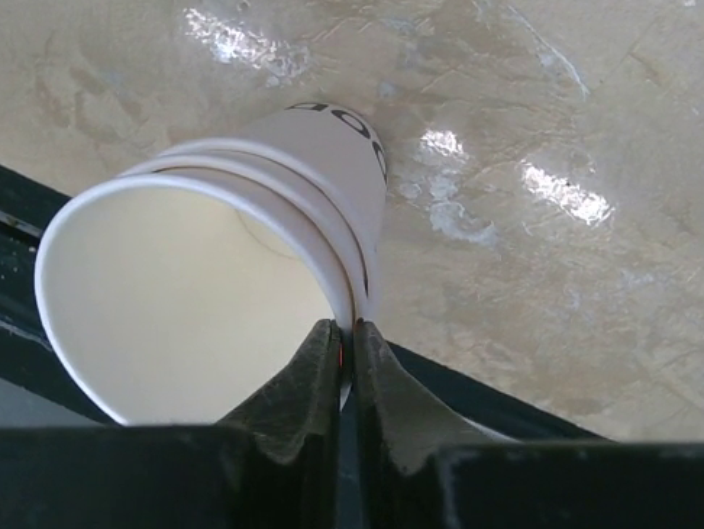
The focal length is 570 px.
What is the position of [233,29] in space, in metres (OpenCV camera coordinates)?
(-0.052, -0.104, 0.252)

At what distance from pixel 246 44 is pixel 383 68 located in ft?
0.204

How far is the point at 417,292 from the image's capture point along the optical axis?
0.296 m

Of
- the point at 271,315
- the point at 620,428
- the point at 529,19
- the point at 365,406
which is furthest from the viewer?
the point at 620,428

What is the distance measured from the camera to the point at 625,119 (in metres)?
0.238

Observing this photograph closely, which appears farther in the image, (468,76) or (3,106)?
(3,106)

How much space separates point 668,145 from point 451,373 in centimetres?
15.7

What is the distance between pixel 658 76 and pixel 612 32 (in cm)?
2.6

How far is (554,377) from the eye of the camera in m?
0.305

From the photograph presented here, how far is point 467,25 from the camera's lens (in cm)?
23.3

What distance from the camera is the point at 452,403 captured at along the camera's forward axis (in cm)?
32.7

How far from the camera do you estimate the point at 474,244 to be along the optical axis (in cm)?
27.8

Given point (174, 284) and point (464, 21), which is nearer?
point (174, 284)

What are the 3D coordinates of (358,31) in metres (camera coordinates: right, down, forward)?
(0.003, -0.100, 0.243)

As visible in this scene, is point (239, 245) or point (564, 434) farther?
point (564, 434)

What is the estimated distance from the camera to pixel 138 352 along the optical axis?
17.9 cm

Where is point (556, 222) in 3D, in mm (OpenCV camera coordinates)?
(95, -20, 265)

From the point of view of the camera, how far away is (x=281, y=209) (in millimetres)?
134

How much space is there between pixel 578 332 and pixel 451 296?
2.65 inches

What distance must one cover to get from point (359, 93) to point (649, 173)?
0.432 feet

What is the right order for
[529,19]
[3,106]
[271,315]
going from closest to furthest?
1. [271,315]
2. [529,19]
3. [3,106]

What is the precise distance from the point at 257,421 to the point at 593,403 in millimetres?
274

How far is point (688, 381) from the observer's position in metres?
0.291
